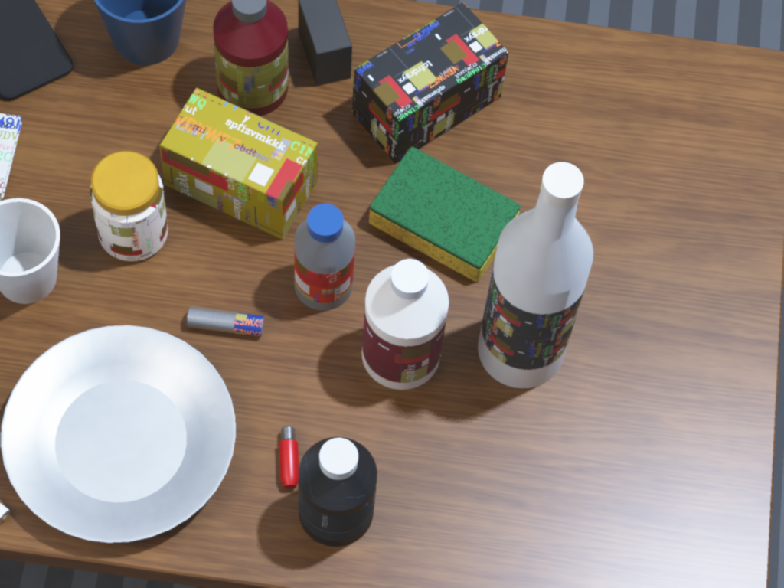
0.14 m of clearance, enough for the box @ (239, 163)?
Yes
What's the end-to-end length of the box @ (239, 163), in m? Digits only.
0.14
Tell me the width of the jar @ (129, 206) in the real world. (Unit: m) Digits only.
0.06
